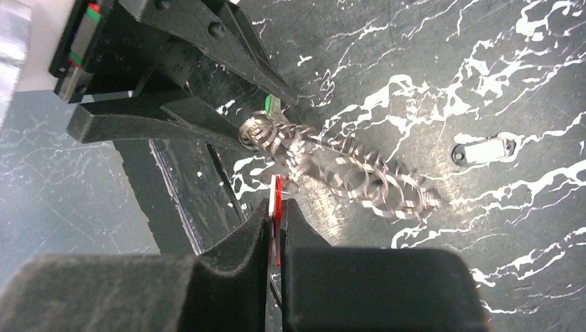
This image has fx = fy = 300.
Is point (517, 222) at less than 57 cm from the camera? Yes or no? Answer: Yes
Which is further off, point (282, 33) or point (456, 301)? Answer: point (282, 33)
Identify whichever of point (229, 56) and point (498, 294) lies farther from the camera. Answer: point (498, 294)
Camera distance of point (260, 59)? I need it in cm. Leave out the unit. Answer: 21.1
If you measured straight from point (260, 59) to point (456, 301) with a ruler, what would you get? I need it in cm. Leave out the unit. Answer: 20.6
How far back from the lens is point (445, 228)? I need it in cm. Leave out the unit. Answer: 28.5
